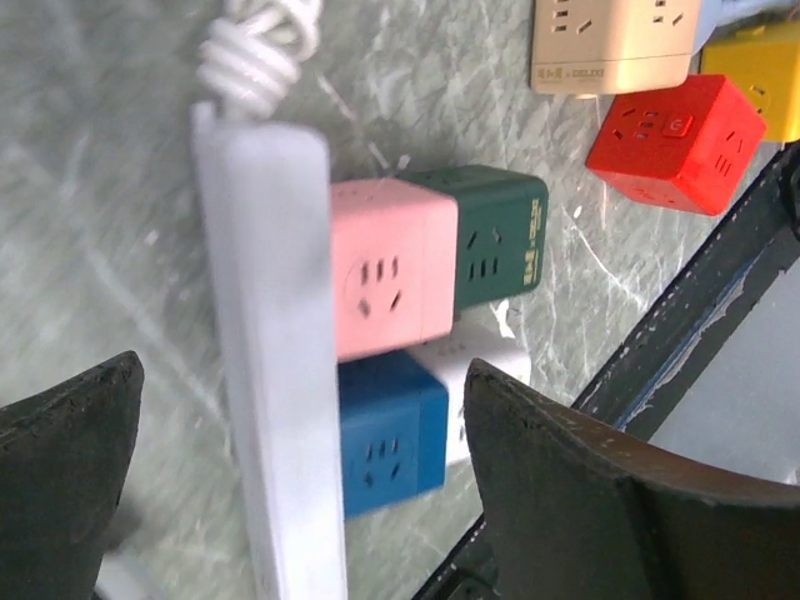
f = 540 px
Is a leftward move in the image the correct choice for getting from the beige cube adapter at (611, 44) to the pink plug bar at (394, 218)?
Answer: yes
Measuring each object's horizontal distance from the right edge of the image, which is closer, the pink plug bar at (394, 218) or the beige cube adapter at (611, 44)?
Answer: the beige cube adapter
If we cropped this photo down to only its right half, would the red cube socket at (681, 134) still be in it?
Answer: yes
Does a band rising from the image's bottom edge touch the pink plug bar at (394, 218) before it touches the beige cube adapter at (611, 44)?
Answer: yes
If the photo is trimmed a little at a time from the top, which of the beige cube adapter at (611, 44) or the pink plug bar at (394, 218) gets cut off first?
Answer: the beige cube adapter
